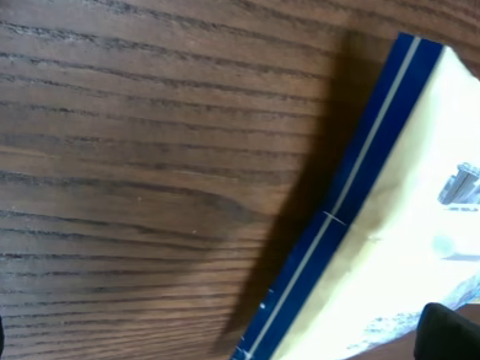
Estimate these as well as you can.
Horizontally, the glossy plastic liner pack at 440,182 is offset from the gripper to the right.
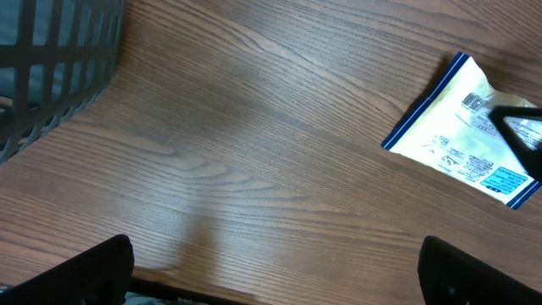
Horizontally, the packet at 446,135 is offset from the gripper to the right.
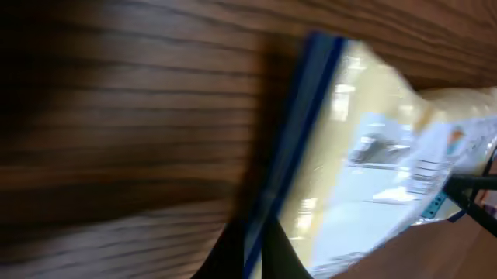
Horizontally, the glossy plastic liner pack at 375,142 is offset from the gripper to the right.
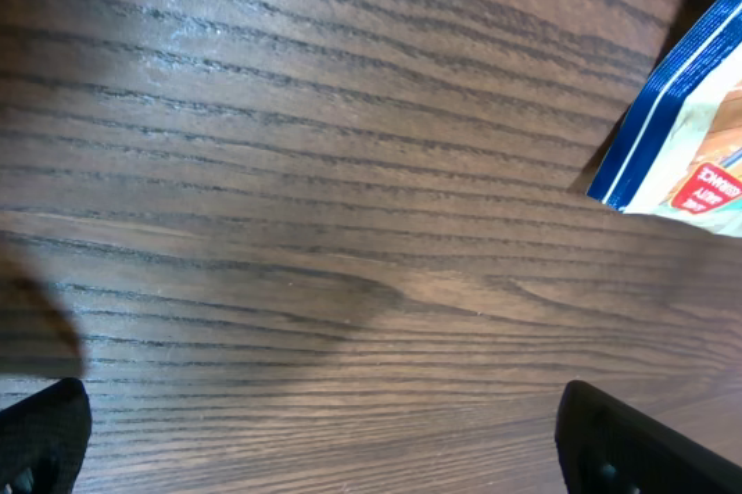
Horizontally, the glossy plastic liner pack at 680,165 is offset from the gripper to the right.
